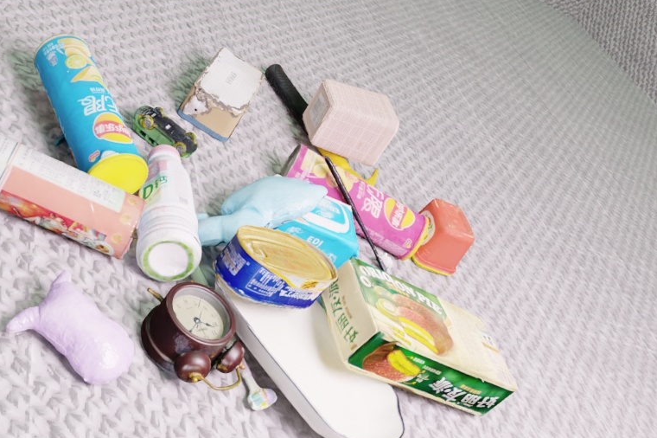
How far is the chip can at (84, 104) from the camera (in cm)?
90.3
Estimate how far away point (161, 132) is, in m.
1.000
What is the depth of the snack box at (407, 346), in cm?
90.6
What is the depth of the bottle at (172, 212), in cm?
88.8
